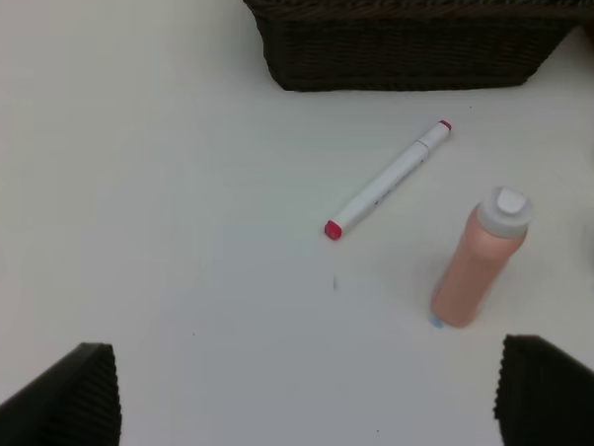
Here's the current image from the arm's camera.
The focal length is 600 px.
From where this photo was taken, how far away is the pink bottle located at (495, 233)?
1) 60.1 cm 2) 32.6 cm
2) 32.6 cm
If you want to line up with the dark brown basket located at (339, 31), is it a left or a right move?
1) right 2) left
1) right
I want to know how far the dark brown basket located at (339, 31) is from the camera.
1) 143.4 cm 2) 257.4 cm 3) 80.0 cm 4) 44.6 cm
4) 44.6 cm
Relative to the gripper, how far over to the left or right is the marker located at (379, 188)?
1) left 6.5 cm 2) right 6.5 cm
2) right 6.5 cm
How far must the end effector move forward until its tips are level with the marker located at (379, 188)?
1) 32.3 cm 2) 105.0 cm 3) 58.2 cm
1) 32.3 cm
